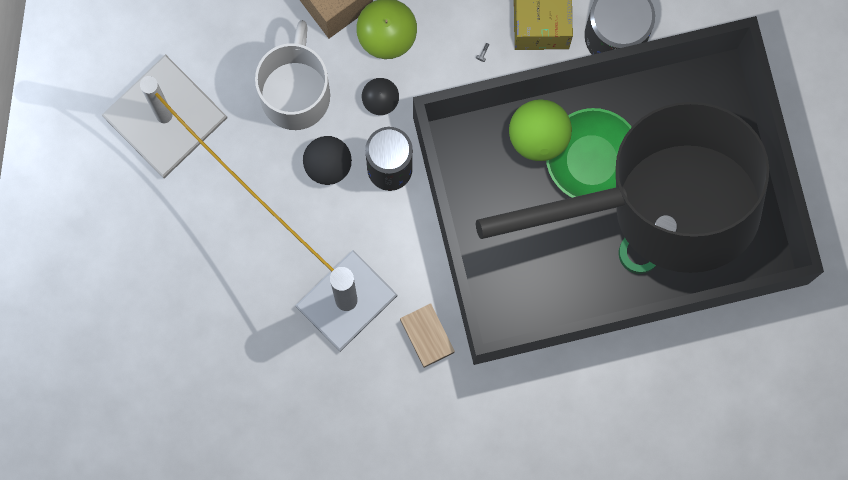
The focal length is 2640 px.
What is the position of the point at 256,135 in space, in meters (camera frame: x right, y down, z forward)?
(-0.196, -0.122, 3.089)

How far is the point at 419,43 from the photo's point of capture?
310.5cm

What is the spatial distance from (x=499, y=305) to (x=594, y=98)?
0.881 ft

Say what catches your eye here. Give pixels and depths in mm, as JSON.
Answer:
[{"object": "pot", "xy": [675, 180], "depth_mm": 3029}, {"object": "mug", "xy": [293, 84], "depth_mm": 3094}]

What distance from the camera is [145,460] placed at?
3.037 metres

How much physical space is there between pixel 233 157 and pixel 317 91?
12.5 cm

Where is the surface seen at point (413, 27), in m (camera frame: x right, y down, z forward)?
(-0.012, -0.246, 3.058)

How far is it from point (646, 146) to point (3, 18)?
29.27 inches

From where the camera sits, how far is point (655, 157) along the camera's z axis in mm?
3044

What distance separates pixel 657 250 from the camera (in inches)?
116.13

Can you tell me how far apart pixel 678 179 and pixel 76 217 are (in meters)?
0.699

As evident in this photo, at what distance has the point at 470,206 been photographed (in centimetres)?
307.6

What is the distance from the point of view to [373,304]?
3047mm

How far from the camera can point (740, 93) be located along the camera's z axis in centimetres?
309.6

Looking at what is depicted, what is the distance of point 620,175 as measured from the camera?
117.62 inches
